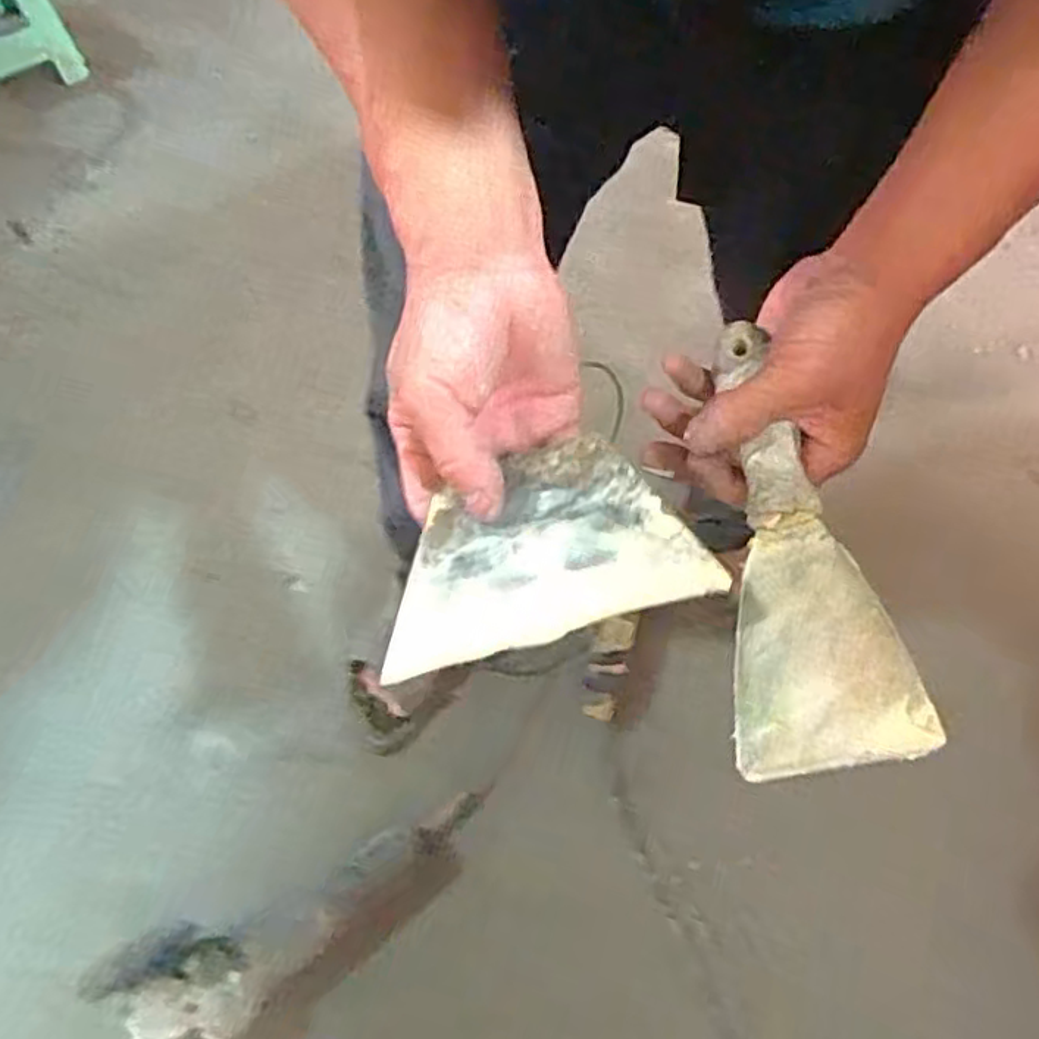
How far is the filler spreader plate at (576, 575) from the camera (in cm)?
36.2
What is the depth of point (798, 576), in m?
0.37
